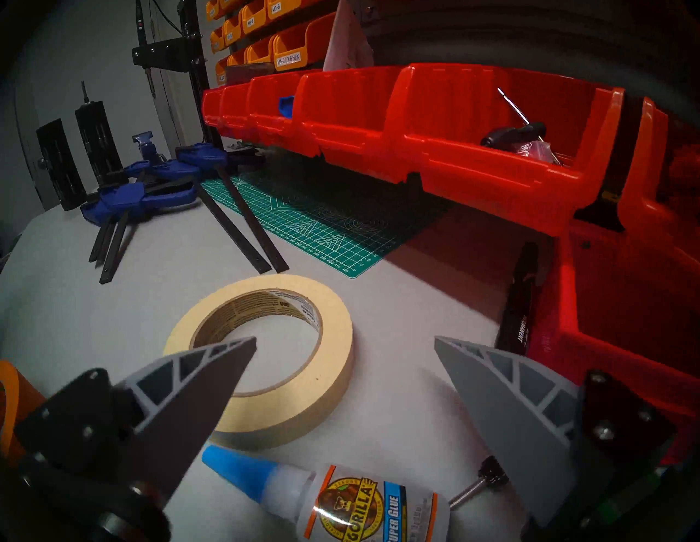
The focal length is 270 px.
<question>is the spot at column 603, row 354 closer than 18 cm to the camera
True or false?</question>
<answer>true</answer>
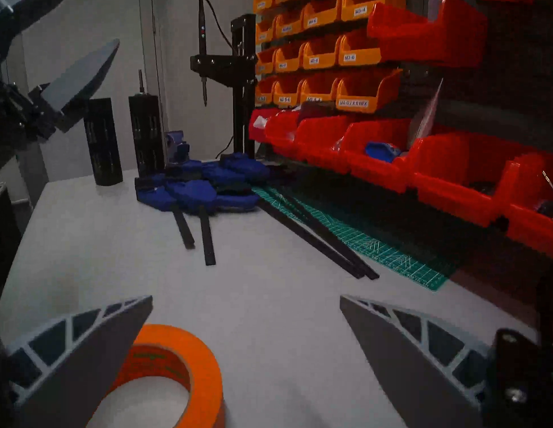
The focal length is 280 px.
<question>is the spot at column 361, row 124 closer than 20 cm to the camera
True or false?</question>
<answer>false</answer>
